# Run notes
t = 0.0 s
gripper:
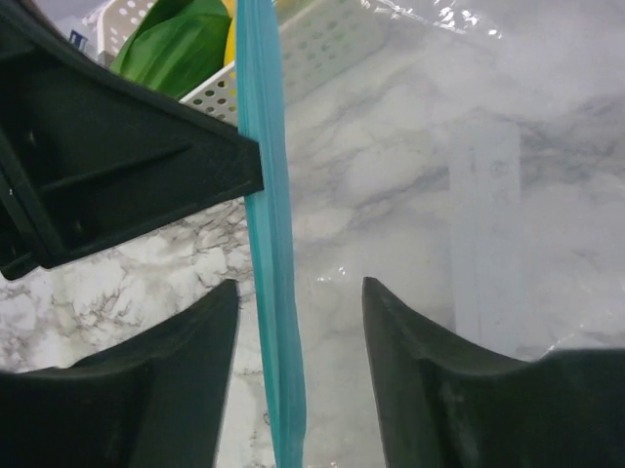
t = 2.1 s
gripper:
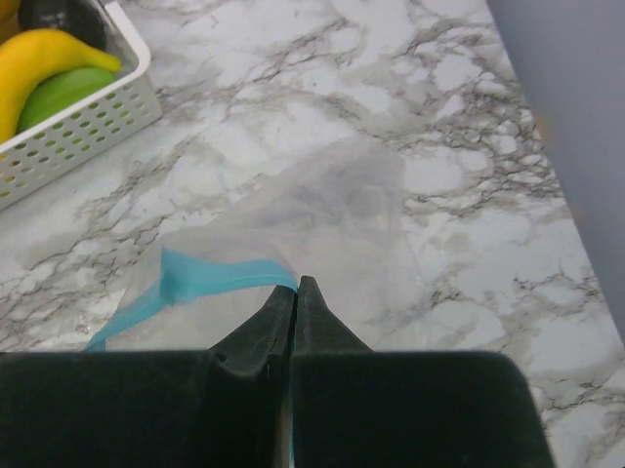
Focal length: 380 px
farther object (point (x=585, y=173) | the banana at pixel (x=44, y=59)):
point (x=585, y=173)
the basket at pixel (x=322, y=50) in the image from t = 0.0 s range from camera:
32.7cm
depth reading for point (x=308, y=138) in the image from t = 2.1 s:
38.6cm
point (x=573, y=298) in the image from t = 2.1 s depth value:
39.2cm
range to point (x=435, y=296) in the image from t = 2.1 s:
37.4cm
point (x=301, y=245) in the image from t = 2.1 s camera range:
36.6cm
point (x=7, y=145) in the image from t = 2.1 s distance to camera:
26.6cm
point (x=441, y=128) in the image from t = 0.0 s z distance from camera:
30.1cm
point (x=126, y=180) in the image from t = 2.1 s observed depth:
35.6cm
